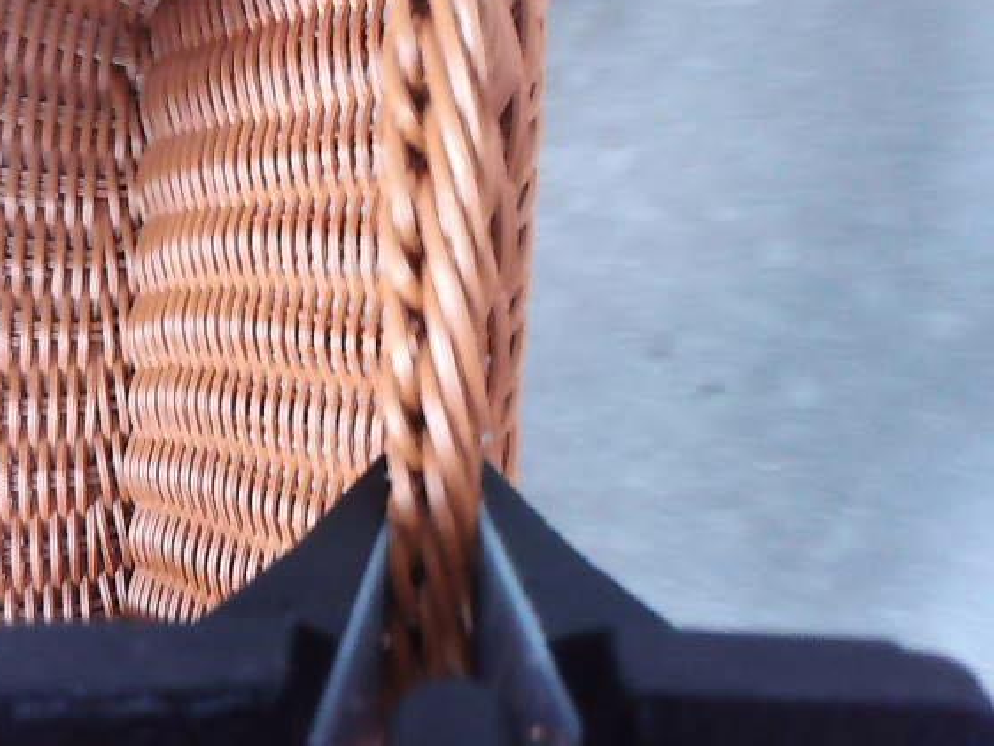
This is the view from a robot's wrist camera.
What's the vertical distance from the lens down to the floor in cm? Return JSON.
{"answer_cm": 33.4}

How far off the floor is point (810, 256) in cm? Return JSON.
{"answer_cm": 0.0}

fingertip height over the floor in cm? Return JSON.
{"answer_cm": 20.5}

